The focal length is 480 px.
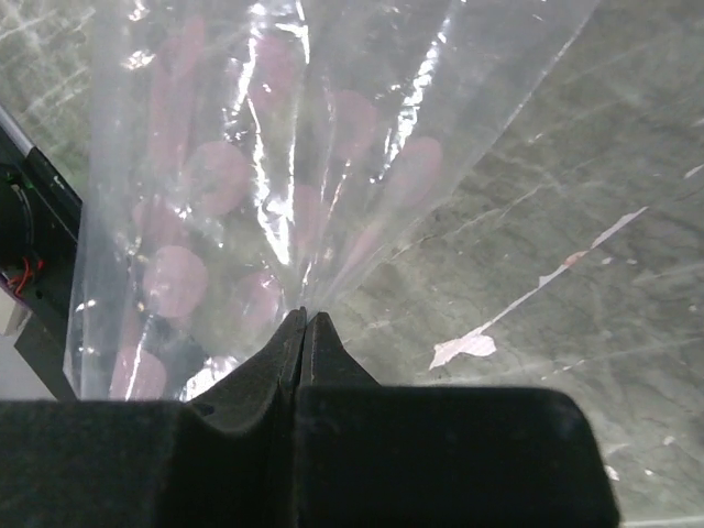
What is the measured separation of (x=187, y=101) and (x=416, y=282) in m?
0.153

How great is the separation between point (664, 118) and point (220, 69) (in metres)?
0.199

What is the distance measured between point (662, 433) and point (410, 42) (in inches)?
7.83

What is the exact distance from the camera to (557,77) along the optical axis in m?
0.194

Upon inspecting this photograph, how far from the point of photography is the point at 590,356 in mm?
211

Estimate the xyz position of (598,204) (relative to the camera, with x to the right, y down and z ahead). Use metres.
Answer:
(0.100, -0.024, 0.198)

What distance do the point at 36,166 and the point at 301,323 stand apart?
26.0 cm

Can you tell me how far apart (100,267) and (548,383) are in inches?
10.10

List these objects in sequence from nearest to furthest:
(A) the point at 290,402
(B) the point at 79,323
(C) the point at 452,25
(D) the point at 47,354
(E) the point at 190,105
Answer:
(A) the point at 290,402 < (C) the point at 452,25 < (E) the point at 190,105 < (B) the point at 79,323 < (D) the point at 47,354

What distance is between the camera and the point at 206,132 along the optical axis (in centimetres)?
24.9

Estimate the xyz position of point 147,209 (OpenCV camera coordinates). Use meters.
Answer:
(-0.118, -0.032, 0.270)

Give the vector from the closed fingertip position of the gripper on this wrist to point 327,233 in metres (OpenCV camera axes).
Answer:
(0.001, -0.033, 0.087)

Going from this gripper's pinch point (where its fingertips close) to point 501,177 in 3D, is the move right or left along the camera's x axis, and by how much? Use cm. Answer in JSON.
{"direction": "right", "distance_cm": 7.7}

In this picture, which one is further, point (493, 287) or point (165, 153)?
point (165, 153)

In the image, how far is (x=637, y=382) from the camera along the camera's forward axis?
0.679 feet

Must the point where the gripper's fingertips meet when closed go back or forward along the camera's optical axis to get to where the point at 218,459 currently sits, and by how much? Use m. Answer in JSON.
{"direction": "back", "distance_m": 0.106}

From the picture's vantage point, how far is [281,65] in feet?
0.749

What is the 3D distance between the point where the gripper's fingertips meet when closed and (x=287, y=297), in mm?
104

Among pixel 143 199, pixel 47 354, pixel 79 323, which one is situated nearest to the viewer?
pixel 143 199

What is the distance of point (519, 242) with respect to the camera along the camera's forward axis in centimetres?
21.1

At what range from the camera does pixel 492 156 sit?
0.208 m

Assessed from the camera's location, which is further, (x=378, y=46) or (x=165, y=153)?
(x=165, y=153)

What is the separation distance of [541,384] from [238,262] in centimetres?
16.3

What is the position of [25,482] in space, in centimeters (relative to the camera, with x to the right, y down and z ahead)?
(-2.1, 1.4, 2.9)

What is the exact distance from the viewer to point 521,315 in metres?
0.217

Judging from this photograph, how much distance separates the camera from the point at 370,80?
216mm

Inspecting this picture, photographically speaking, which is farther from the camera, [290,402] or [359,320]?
[359,320]
